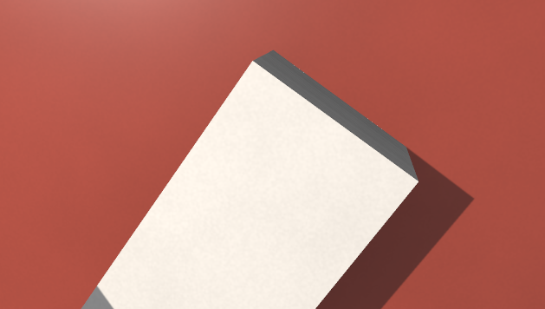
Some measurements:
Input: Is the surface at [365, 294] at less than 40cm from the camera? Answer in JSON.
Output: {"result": true}
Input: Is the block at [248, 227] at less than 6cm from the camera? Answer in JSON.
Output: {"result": false}
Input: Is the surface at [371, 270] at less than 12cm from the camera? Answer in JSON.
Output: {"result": false}
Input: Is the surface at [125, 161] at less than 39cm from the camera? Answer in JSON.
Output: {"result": true}
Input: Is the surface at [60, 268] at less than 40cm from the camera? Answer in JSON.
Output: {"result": true}
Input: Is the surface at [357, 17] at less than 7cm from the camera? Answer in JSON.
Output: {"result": false}
